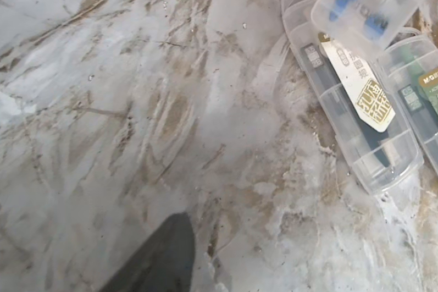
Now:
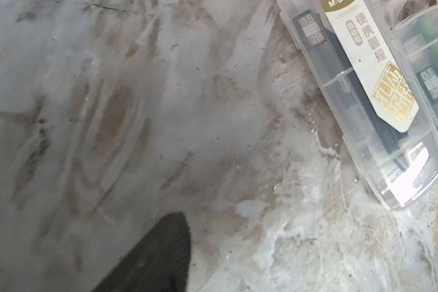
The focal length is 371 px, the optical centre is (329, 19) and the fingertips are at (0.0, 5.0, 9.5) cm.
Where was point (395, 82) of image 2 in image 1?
[375, 94]
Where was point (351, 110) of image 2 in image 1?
[342, 117]
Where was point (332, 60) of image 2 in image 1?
[328, 79]
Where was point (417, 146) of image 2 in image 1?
[396, 146]
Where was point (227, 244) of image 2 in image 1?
[246, 214]
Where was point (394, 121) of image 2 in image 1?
[374, 123]
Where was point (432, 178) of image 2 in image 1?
[409, 174]
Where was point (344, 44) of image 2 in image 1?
[335, 65]
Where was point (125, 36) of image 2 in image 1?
[185, 63]
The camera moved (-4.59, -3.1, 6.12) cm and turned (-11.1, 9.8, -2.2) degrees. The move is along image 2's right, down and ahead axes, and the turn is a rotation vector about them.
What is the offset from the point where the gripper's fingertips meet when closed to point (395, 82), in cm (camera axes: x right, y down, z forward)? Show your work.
Same point in image 1: (375, 94)
Lens distortion: small
Corrected for the turn = (375, 94) rotated by (11.1, -9.8, 2.2) degrees = (309, 21)
Parallax in x = 309 - 395 = -86 px
Pixels from centre = 309 - 329 = -20 px
Depth = (focal length × move right - pixels from centre × move ahead) / parallax = (371 × (-4.59) - (-20) × 6.12) / (-86) = (-1702.89 - (-122.4)) / (-86) = -1580.49 / (-86) = 18.4 cm
Right of the camera ≈ 3.3 cm
Down from the camera ≈ 2.9 cm
From the fingertips = (right, down, depth) - fingertips = (3.3, 2.9, 18.4) - (0.0, 5.0, 9.5) = (3.3, -2.1, 8.9) cm
Would the fingertips close on that exact spot? no
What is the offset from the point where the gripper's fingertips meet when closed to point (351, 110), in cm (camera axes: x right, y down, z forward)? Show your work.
Same point in image 1: (342, 117)
Lens distortion: small
Corrected for the turn = (342, 117) rotated by (11.1, -9.8, 2.2) degrees = (276, 43)
Parallax in x = 276 - 351 = -75 px
Pixels from centre = 276 - 329 = -53 px
Depth = (focal length × move right - pixels from centre × move ahead) / parallax = (371 × (-4.59) - (-53) × 6.12) / (-75) = (-1702.89 - (-324.36)) / (-75) = -1378.53 / (-75) = 18.4 cm
Right of the camera ≈ 1.1 cm
Down from the camera ≈ 4.2 cm
From the fingertips = (right, down, depth) - fingertips = (1.1, 4.2, 18.4) - (0.0, 5.0, 9.5) = (1.1, -0.8, 8.9) cm
Would the fingertips close on that exact spot? no
